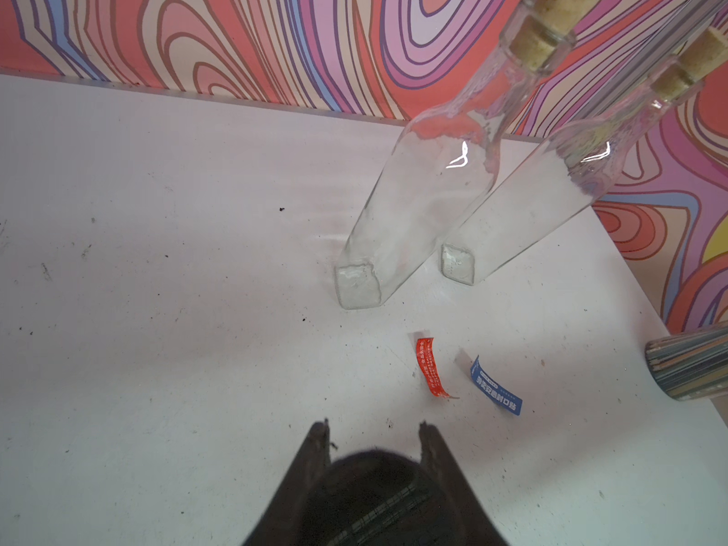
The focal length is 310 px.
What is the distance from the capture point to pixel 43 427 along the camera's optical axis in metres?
0.21

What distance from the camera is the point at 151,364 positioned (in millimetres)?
250

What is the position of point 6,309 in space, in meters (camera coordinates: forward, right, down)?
(0.234, -0.267, 0.025)

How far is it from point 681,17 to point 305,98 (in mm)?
656

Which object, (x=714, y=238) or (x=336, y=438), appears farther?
(x=714, y=238)

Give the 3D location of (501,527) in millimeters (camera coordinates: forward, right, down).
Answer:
(285, 128, 221)

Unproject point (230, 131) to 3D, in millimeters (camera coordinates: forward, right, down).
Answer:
(376, -163, -163)

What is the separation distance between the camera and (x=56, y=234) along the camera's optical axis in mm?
266

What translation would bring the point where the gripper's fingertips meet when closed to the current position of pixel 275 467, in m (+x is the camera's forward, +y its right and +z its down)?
(0.152, -0.073, 0.096)

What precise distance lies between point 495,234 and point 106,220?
0.39 m

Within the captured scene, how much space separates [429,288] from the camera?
377mm

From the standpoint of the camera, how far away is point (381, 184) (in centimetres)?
22.1

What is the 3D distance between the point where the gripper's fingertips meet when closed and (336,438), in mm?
197

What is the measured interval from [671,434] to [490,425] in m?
0.30

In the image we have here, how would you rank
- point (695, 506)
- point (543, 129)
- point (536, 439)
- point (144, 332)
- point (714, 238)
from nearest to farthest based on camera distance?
point (144, 332)
point (536, 439)
point (695, 506)
point (714, 238)
point (543, 129)

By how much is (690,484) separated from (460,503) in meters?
0.55

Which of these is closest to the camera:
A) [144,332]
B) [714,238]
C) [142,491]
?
[142,491]

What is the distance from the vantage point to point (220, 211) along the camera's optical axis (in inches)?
12.87

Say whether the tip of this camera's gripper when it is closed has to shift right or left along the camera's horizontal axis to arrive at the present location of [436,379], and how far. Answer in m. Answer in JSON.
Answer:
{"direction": "right", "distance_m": 0.075}

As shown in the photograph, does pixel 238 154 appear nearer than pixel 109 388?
No

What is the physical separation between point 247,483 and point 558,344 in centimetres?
39.6

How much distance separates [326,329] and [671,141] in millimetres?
705

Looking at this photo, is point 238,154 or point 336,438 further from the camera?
point 238,154

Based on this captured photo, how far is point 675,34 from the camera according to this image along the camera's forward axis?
0.52m

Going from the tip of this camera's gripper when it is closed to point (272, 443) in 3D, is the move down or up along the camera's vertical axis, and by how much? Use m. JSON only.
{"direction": "down", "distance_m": 0.082}

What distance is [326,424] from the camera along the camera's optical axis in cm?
27.2

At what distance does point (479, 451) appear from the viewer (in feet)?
1.01
